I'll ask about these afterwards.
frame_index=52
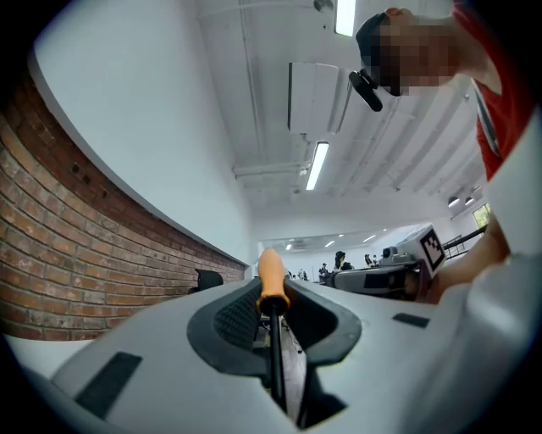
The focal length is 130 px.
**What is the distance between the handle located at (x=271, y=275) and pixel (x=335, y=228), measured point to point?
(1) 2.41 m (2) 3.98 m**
2

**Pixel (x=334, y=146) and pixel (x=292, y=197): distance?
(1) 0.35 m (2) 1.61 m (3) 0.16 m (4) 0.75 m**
2

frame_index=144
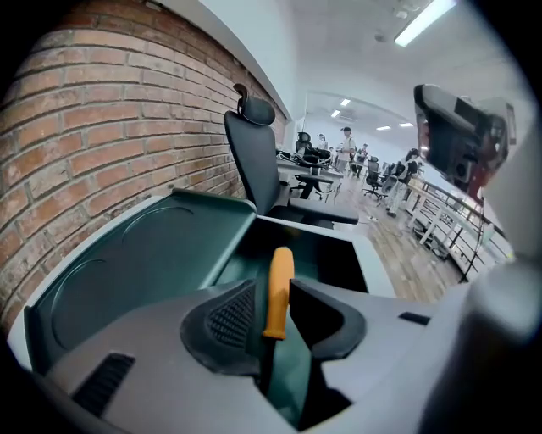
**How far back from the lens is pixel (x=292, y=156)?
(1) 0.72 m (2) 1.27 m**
2

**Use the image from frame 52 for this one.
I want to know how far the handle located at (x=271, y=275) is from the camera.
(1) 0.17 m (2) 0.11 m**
2

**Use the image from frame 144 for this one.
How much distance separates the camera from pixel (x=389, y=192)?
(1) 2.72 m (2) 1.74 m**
1

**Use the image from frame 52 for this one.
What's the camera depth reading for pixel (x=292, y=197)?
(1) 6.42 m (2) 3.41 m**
2

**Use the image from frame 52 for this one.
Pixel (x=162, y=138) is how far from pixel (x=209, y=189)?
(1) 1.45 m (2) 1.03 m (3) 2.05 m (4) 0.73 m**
4

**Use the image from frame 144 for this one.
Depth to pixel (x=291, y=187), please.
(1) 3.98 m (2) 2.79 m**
2

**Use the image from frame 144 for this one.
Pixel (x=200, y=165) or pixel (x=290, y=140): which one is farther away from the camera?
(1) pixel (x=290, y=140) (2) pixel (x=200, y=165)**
1

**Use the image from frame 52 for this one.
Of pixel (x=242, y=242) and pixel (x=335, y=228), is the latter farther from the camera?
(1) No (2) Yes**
2

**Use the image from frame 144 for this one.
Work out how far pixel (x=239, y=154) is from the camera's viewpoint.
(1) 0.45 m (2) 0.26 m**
1

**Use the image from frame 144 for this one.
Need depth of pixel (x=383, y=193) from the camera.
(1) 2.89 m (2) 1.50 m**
1

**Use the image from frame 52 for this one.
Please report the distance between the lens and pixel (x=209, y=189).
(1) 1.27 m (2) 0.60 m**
1

